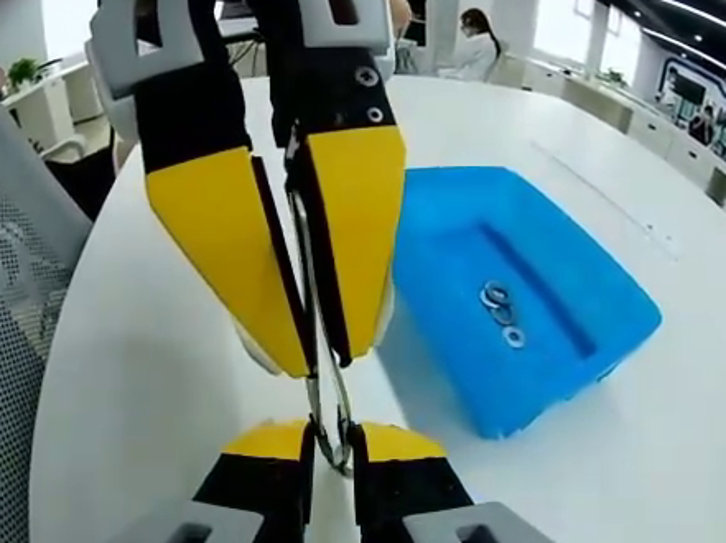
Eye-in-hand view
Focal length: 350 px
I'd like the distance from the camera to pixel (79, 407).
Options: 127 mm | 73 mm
127 mm
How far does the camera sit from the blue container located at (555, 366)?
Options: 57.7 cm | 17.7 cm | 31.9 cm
17.7 cm
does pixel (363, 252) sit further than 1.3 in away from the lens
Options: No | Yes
Yes
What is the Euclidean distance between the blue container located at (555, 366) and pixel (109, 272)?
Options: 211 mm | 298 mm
298 mm
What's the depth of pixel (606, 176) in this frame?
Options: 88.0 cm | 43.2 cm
43.2 cm
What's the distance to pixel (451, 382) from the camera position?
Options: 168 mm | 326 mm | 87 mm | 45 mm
168 mm
